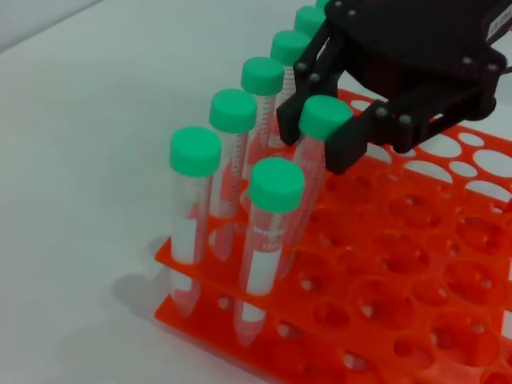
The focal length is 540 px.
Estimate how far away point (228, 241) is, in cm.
27.5
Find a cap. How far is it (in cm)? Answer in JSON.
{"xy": [276, 190], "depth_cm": 19.5}
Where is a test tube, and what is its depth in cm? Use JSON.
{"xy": [195, 146], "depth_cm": 20.9}
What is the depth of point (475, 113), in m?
0.226
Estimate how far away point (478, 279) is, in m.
0.288
